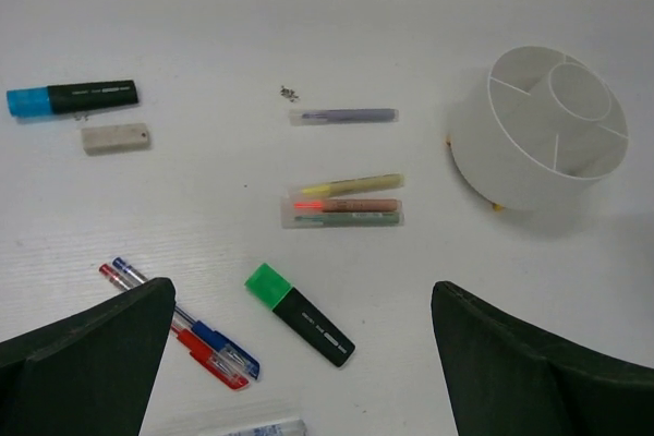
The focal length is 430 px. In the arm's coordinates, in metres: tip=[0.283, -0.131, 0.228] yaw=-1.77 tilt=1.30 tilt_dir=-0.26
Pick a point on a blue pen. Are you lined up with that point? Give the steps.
Blue pen: pixel (222, 346)
Going straight down, the gripper lands at: (248, 363)
Error right in the picture ≈ -0.021 m
Error up in the picture ≈ 0.012 m
Picture right, in the arm's axes = (cos(yaw), sin(yaw)) = (cos(-1.77), sin(-1.77)) = (-0.198, -0.980)
Picture up, in the arm's axes = (-sin(yaw), cos(yaw)) = (0.980, -0.198)
Move = error right × picture right + error up × picture up = -0.021 × (-0.198, -0.980) + 0.012 × (0.980, -0.198) = (0.016, 0.018) m
New position = tip + move = (0.283, -0.131) + (0.016, 0.018) = (0.299, -0.113) m
Distance to move = √(0.016² + 0.018²) = 0.024 m
Lined up (within 0.02 m)? 0.024 ≥ 0.02, so no
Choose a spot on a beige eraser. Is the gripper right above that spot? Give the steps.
Beige eraser: pixel (113, 138)
Going straight down, the gripper lands at: (248, 363)
Error right in the picture ≈ -0.132 m
Error up in the picture ≈ 0.185 m
Picture right, in the arm's axes = (cos(yaw), sin(yaw)) = (cos(-1.77), sin(-1.77)) = (-0.198, -0.980)
Picture up, in the arm's axes = (-sin(yaw), cos(yaw)) = (0.980, -0.198)
Move = error right × picture right + error up × picture up = -0.132 × (-0.198, -0.980) + 0.185 × (0.980, -0.198) = (0.207, 0.093) m
New position = tip + move = (0.283, -0.131) + (0.207, 0.093) = (0.490, -0.038) m
Distance to move = √(0.207² + 0.093²) = 0.227 m
Lined up (within 0.02 m)? 0.227 ≥ 0.02, so no
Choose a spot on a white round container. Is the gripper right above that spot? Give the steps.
White round container: pixel (540, 131)
Going straight down, the gripper lands at: (248, 363)
Error right in the picture ≈ 0.237 m
Error up in the picture ≈ 0.197 m
Picture right, in the arm's axes = (cos(yaw), sin(yaw)) = (cos(-1.77), sin(-1.77)) = (-0.198, -0.980)
Picture up, in the arm's axes = (-sin(yaw), cos(yaw)) = (0.980, -0.198)
Move = error right × picture right + error up × picture up = 0.237 × (-0.198, -0.980) + 0.197 × (0.980, -0.198) = (0.146, -0.271) m
New position = tip + move = (0.283, -0.131) + (0.146, -0.271) = (0.429, -0.402) m
Distance to move = √(0.146² + (-0.271)²) = 0.308 m
Lined up (within 0.02 m)? 0.308 ≥ 0.02, so no
